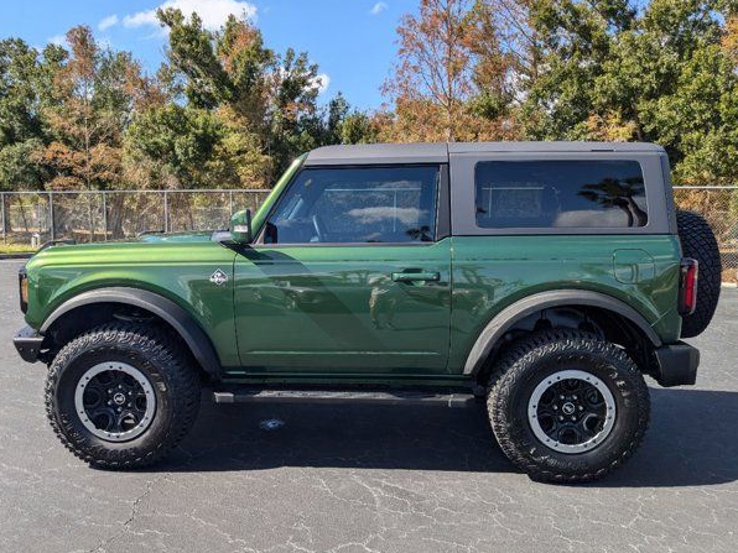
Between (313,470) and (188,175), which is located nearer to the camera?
(313,470)

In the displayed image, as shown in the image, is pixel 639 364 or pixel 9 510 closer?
pixel 9 510

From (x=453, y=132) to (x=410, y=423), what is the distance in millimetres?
17047

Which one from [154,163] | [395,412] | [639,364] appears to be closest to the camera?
[639,364]

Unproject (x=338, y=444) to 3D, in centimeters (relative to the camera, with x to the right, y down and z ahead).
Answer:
(-22, 120, 431)

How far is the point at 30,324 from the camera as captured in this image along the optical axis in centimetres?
395

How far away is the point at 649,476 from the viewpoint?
3822mm

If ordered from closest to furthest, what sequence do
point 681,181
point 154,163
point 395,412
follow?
1. point 395,412
2. point 681,181
3. point 154,163

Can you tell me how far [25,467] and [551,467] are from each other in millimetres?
3288

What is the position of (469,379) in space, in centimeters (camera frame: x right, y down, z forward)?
(64, 65, 388)

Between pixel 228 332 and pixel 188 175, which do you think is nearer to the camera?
pixel 228 332

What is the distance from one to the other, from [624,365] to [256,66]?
27.7 metres

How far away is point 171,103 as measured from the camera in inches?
1126

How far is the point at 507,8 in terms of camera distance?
22391 mm

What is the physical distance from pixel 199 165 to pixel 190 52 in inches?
234

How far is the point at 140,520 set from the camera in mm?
3205

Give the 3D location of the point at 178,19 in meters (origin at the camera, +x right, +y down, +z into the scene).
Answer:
(-8.81, -11.93, 28.13)

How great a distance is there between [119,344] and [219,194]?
642 inches

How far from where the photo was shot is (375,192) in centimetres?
390

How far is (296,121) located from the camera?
101 ft

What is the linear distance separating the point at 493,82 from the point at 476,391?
20.6 m

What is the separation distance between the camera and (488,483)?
3.71m

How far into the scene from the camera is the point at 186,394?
12.4ft
